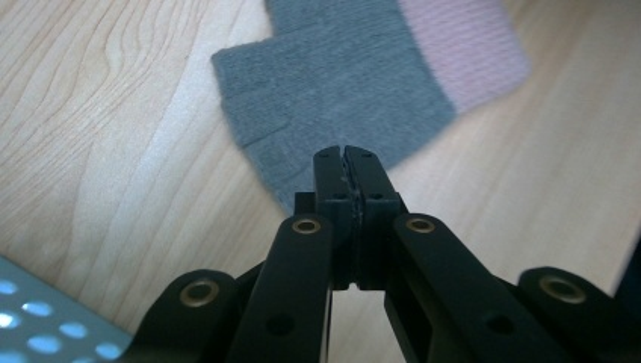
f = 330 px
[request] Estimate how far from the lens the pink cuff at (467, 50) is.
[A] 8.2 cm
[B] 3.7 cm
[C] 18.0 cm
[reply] [C]
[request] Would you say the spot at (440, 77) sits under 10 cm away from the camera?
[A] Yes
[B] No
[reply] [B]
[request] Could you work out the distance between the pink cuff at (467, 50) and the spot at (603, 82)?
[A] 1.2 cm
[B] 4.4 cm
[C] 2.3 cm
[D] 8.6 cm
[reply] [D]
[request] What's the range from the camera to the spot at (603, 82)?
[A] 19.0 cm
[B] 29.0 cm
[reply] [A]
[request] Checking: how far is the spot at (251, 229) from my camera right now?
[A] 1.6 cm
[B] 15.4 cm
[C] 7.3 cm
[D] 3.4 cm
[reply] [B]
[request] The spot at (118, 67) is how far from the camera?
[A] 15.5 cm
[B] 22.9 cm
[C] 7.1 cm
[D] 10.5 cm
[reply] [A]
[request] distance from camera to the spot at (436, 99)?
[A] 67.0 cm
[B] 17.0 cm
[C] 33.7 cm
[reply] [B]
